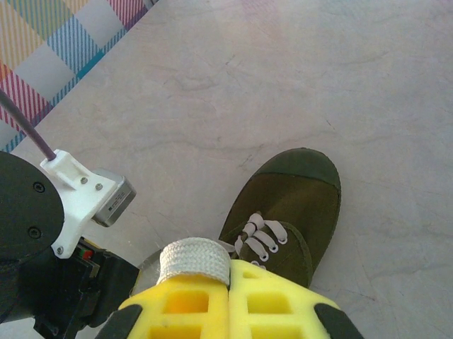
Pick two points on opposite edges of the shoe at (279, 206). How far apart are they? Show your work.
Physical size ≈ 9.8 cm
Edges: (240, 191), (334, 228)
Size in pixels = √((334 − 240)² + (228 − 191)²) = 101 px
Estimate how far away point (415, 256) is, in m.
0.24
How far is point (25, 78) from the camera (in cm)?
56.0
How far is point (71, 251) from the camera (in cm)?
20.2
